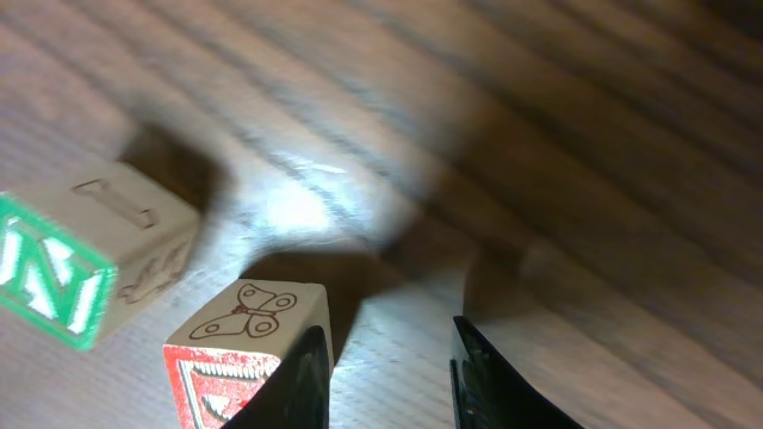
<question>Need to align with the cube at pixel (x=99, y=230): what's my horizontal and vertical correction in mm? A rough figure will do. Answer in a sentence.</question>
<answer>Move 61 mm left and 33 mm up to align with the cube at pixel (x=99, y=230).</answer>
